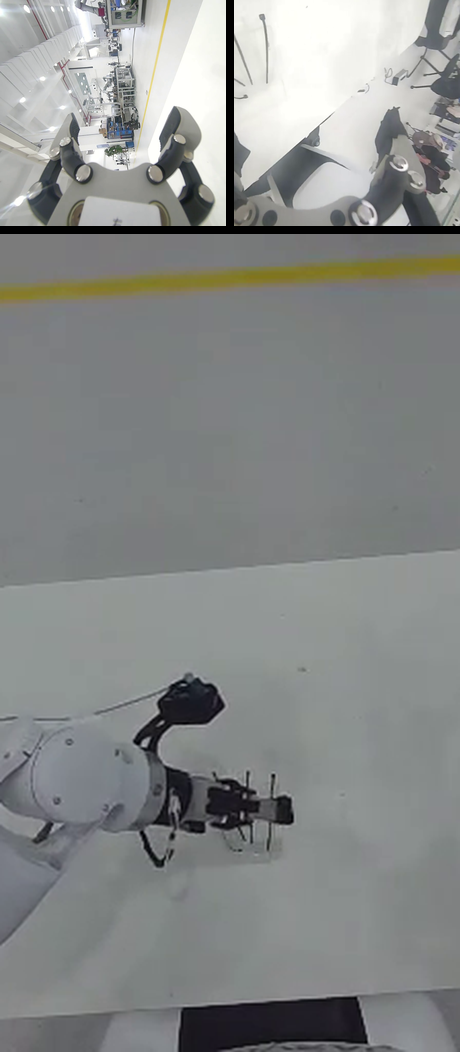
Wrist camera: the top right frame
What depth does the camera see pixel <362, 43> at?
Along the camera's viewing axis, pixel <362, 43> is 0.351 meters out.

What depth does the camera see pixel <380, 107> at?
Along the camera's viewing axis, pixel <380, 107> is 2.480 meters out.

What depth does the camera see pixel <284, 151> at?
Along the camera's viewing axis, pixel <284, 151> is 0.300 meters out.

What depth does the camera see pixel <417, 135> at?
Along the camera's viewing axis, pixel <417, 135> is 3.965 meters out.

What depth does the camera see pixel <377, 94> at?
Along the camera's viewing axis, pixel <377, 94> is 2.208 meters out.

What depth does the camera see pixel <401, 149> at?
Along the camera's viewing axis, pixel <401, 149> is 0.103 meters out.

